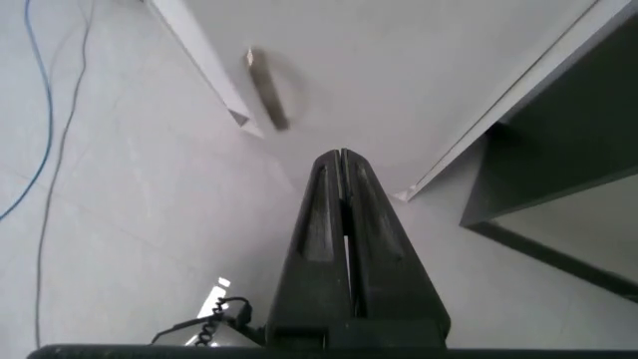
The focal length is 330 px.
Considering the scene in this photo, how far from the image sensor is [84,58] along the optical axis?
1.223 meters

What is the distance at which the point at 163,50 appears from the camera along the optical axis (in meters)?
1.188

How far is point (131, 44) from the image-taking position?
3.975ft

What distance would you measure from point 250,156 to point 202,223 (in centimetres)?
26.5

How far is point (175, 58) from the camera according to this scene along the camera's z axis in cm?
117.4

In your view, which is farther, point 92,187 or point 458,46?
point 92,187

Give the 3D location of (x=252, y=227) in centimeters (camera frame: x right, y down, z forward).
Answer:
(-20.0, 15.8, 101.9)

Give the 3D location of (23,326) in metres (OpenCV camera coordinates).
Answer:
(-0.937, 0.479, 1.037)

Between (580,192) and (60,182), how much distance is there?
4.745ft

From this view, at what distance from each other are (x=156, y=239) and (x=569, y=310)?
1.242 meters

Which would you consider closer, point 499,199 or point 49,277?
point 499,199

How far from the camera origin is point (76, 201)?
1105 mm

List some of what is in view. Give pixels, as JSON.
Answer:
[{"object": "handle", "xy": [268, 92]}]

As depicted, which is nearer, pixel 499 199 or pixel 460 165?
pixel 499 199

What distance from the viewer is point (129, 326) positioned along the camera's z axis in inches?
39.37

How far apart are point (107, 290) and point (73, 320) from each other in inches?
5.48

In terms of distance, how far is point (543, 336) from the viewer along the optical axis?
2.912 feet

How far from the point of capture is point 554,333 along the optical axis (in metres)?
0.886
